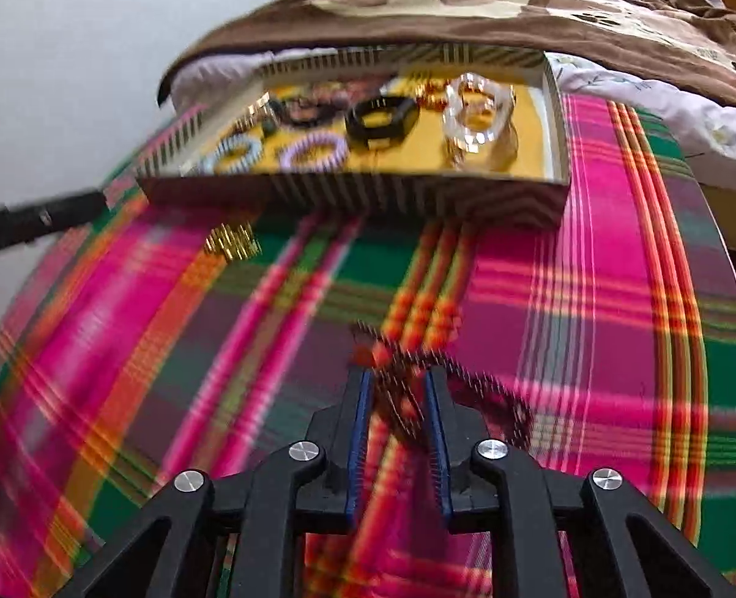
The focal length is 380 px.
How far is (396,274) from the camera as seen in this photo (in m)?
0.191

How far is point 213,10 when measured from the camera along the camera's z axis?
125.3 cm

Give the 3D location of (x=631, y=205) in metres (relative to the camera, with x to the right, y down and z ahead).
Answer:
(0.165, -0.058, 0.190)

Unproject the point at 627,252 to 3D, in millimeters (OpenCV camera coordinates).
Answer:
(142, -24, 170)

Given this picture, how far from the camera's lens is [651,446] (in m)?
0.112

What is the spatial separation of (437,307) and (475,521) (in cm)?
11.7

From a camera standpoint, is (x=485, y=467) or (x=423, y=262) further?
(x=423, y=262)

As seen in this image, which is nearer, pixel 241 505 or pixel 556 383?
pixel 241 505

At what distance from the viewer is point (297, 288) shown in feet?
0.650

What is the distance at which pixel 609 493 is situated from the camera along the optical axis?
0.190ft

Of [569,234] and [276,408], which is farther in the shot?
[569,234]

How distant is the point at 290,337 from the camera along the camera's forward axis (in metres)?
0.180

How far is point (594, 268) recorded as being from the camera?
0.169 m

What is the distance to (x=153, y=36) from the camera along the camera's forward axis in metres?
1.064

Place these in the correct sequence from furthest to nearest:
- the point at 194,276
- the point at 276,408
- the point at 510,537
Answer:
1. the point at 194,276
2. the point at 276,408
3. the point at 510,537

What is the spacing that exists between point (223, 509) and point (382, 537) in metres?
0.076

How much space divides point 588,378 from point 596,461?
37 mm

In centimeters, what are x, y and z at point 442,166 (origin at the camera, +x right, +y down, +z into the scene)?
(4.8, -8.7, 23.3)

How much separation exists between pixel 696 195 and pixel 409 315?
0.747 feet

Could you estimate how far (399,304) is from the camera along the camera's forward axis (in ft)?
0.589

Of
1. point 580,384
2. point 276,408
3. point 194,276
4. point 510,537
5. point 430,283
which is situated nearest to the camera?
point 510,537

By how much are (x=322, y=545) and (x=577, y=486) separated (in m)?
0.097

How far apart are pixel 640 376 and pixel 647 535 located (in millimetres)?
108
